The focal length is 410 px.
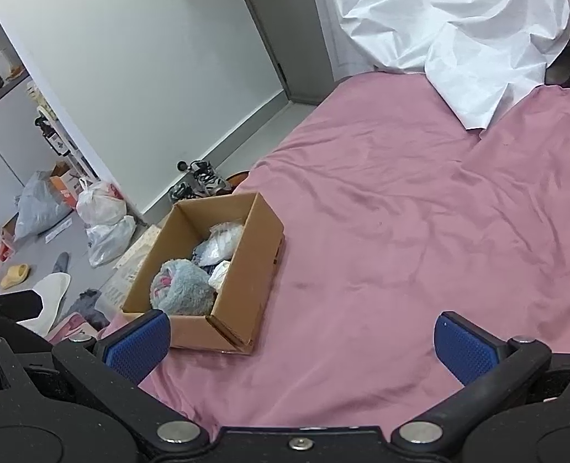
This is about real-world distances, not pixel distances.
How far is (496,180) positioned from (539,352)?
50.7 centimetres

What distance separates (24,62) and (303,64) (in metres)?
1.196

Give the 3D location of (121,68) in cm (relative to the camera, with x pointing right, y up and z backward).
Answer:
(-62.8, 61.2, -140.0)

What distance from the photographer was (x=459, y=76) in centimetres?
69.8

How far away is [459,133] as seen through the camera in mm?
613

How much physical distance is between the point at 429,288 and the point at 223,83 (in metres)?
1.535

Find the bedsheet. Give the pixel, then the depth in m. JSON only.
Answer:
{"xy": [483, 237], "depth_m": 0.458}

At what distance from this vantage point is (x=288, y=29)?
1655 millimetres

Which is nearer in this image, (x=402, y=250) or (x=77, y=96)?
(x=402, y=250)

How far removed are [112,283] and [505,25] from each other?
4.752 ft

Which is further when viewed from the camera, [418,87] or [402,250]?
[418,87]

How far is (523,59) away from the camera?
68.0cm

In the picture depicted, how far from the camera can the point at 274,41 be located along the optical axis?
176.8 centimetres

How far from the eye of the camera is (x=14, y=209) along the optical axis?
226.3 centimetres

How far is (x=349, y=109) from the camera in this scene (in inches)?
31.27

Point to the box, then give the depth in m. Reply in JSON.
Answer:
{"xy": [243, 292], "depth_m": 0.495}

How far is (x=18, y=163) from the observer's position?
2204 millimetres

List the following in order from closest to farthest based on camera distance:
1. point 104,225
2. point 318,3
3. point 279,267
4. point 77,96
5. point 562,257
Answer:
point 562,257 < point 279,267 < point 318,3 < point 77,96 < point 104,225

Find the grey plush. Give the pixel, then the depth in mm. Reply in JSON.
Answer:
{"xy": [182, 287], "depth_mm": 524}

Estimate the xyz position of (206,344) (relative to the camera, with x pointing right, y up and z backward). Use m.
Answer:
(-0.097, -0.139, -0.490)
